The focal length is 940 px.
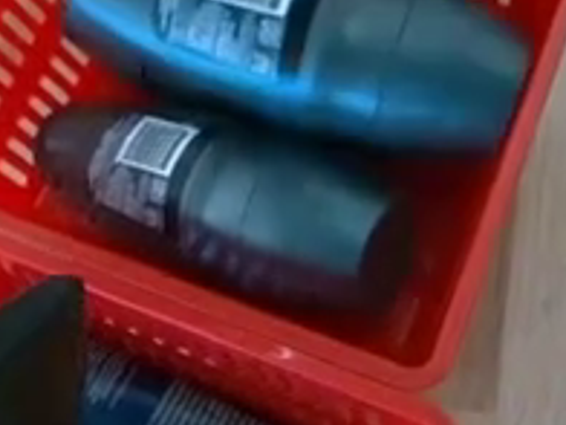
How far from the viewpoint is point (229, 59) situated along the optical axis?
250mm

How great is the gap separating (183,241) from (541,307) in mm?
114

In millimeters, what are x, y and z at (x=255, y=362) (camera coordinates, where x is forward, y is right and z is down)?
(238, -7, 37)

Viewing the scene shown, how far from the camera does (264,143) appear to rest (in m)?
0.26

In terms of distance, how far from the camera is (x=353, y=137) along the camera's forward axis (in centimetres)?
25.2

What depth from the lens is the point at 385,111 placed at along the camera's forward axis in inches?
9.62

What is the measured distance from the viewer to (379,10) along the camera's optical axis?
24.6cm

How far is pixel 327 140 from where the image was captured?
259mm

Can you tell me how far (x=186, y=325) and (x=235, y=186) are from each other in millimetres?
41

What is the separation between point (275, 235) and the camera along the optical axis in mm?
254

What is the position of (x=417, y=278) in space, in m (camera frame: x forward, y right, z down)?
(0.275, 0.039, 0.019)

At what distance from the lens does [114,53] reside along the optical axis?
269 mm

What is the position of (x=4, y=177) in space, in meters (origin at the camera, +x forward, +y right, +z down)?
(0.283, -0.085, -0.011)

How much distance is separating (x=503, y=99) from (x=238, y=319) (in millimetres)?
90

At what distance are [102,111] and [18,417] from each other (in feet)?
0.68

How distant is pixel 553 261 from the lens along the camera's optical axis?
298mm
